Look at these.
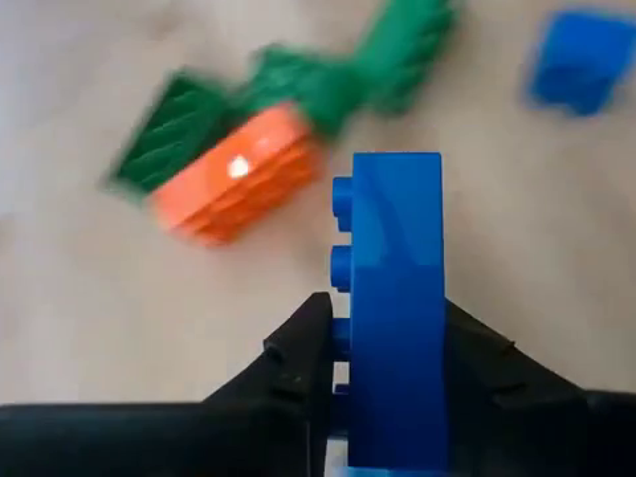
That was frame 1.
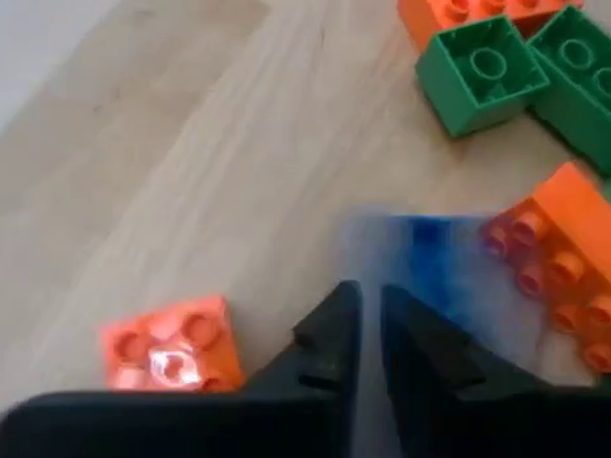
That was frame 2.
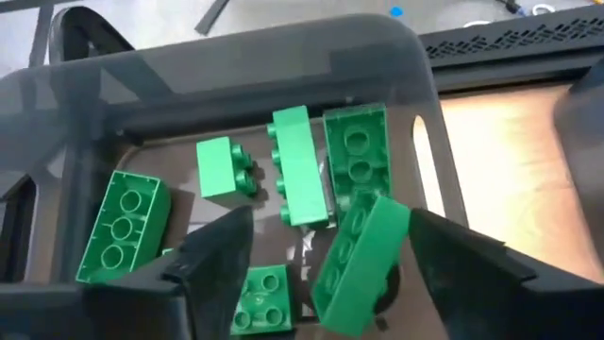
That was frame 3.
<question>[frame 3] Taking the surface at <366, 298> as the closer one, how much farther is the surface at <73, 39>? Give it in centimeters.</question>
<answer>7.3 centimeters</answer>
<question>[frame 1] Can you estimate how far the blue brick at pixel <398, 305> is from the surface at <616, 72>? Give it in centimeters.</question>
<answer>13.0 centimeters</answer>
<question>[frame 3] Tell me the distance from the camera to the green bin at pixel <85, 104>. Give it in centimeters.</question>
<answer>16.4 centimeters</answer>
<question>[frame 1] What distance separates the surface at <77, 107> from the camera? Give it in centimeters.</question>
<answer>24.4 centimeters</answer>
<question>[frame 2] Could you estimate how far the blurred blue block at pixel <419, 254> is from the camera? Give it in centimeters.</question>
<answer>14.1 centimeters</answer>
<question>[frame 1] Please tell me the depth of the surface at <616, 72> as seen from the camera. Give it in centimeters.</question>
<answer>14.6 centimeters</answer>
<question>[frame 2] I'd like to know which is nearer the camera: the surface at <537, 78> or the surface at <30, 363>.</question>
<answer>The surface at <30, 363></answer>
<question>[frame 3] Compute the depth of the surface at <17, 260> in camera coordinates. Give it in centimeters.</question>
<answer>18.8 centimeters</answer>
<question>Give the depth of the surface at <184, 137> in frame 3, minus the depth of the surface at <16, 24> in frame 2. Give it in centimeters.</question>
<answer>5.2 centimeters</answer>
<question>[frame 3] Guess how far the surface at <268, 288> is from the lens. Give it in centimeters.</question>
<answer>14.8 centimeters</answer>
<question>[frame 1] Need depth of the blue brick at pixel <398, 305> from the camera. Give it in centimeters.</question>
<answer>8.5 centimeters</answer>
